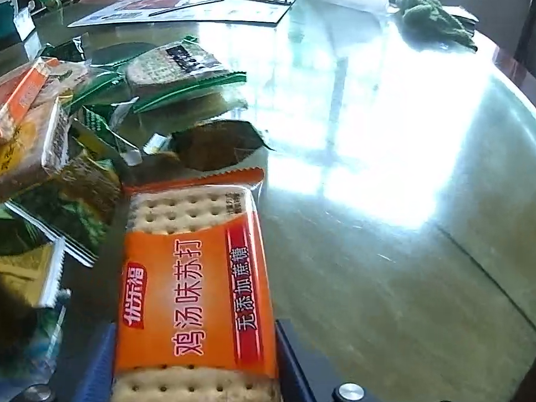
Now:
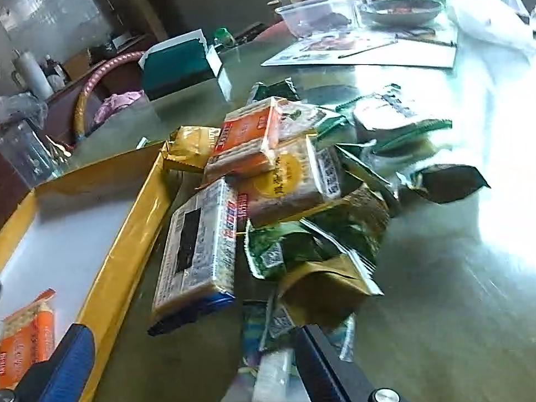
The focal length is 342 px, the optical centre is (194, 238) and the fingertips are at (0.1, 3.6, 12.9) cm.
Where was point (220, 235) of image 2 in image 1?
out of view
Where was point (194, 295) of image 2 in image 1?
out of view
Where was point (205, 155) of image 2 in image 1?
out of view
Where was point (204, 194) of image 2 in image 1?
out of view
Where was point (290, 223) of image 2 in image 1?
out of view
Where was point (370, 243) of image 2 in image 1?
[89, 227]
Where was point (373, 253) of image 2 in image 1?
[92, 238]
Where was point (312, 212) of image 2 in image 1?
[23, 191]
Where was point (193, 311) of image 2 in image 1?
out of view
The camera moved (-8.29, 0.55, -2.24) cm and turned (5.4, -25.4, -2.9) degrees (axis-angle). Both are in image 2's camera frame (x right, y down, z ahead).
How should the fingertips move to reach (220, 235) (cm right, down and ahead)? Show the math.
Match in image 1: out of view, so can't triangulate
Depth: about 21.5 cm
Right of the camera = (x - centre x) * depth / focal length = (220 - 194) * 21.5 / 342 = 1.6 cm
Down from the camera = (y - centre y) * depth / focal length = (235 - 238) * 21.5 / 342 = -0.2 cm
From the fingertips = (right, down, depth) - fingertips = (1.6, -0.2, 21.5) - (0.1, 3.6, 12.9) = (1.5, -3.8, 8.6) cm
Between the fingers? no
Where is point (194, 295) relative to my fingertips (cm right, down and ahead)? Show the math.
Match in image 1: out of view, so can't triangulate
Depth: about 19.5 cm
Right of the camera = (x - centre x) * depth / focal length = (194 - 194) * 19.5 / 342 = 0.0 cm
Down from the camera = (y - centre y) * depth / focal length = (295 - 238) * 19.5 / 342 = 3.2 cm
From the fingertips = (right, down, depth) - fingertips = (0.0, 3.2, 19.5) - (0.1, 3.6, 12.9) = (-0.1, -0.4, 6.6) cm
Between the fingers? no
